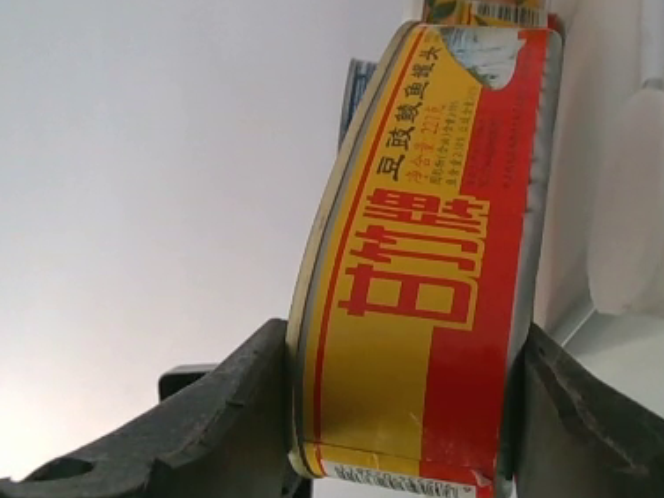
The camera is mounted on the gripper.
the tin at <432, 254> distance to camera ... 0.13 meters
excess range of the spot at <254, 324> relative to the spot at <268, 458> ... 0.60 meters
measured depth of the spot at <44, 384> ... 0.81 meters
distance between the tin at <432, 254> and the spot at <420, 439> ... 0.03 meters
